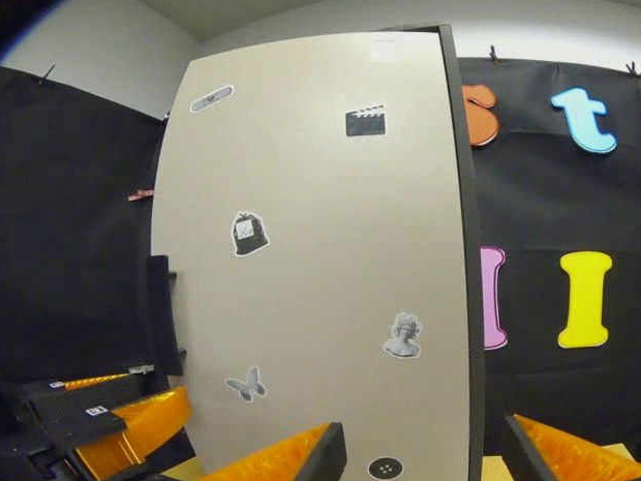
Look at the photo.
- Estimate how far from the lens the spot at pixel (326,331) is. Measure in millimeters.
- 284 mm
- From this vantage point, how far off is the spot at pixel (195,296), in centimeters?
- 32.9 cm
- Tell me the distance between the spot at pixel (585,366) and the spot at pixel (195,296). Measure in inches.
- 26.3 in
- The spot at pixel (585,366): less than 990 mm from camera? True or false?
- true
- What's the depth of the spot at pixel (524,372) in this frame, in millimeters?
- 494 mm
